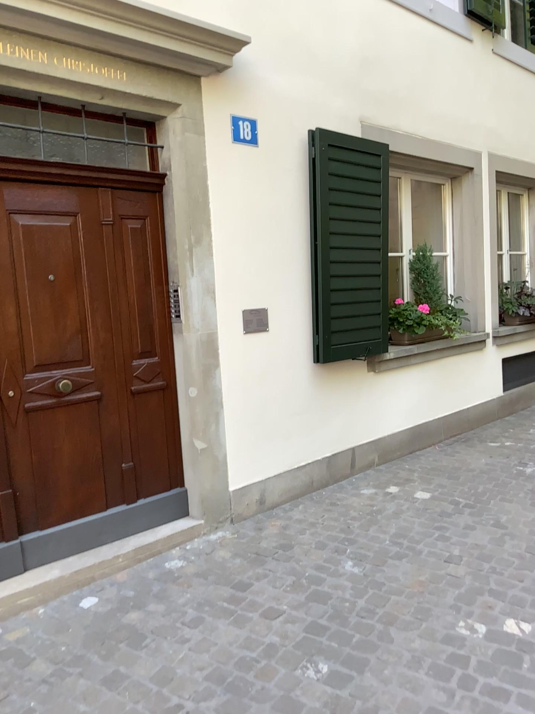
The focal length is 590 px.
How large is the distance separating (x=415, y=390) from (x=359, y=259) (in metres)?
1.34

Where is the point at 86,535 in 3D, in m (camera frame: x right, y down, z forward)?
(-0.94, 0.93, 3.07)

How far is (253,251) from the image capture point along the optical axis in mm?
3633

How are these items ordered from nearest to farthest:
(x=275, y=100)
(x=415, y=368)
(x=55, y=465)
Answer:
(x=55, y=465)
(x=275, y=100)
(x=415, y=368)

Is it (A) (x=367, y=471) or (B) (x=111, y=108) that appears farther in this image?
(A) (x=367, y=471)

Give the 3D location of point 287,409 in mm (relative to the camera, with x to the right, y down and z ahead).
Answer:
(120, 360, 3879)

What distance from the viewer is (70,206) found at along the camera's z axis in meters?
2.99

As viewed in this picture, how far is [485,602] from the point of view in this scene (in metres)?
2.63

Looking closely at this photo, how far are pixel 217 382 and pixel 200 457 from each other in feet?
1.47

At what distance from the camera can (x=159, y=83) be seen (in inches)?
122

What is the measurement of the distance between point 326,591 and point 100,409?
4.82 feet

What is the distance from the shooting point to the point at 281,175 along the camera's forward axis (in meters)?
3.74

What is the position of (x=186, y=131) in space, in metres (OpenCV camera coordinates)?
(-0.45, -1.23, 3.26)

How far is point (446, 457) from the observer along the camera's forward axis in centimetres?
462

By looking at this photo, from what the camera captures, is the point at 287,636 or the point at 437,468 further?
the point at 437,468

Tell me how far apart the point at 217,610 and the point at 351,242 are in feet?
8.26

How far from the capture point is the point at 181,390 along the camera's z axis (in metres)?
3.37

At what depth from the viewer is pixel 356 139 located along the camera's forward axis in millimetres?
4055

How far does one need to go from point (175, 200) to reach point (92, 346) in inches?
36.4

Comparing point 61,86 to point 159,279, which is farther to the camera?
point 159,279

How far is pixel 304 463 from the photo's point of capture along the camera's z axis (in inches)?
157

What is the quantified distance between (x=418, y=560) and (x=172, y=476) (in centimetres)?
144

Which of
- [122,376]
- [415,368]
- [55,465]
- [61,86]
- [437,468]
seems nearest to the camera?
[61,86]
